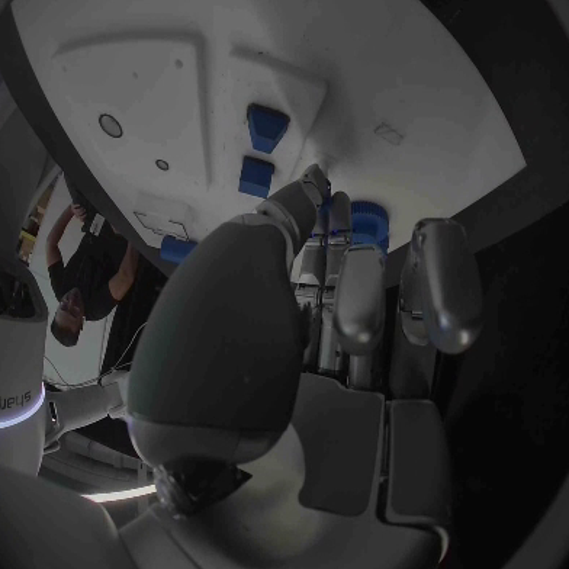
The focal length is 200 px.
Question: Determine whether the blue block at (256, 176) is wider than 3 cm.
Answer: no

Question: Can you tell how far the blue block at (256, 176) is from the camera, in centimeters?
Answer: 12.6

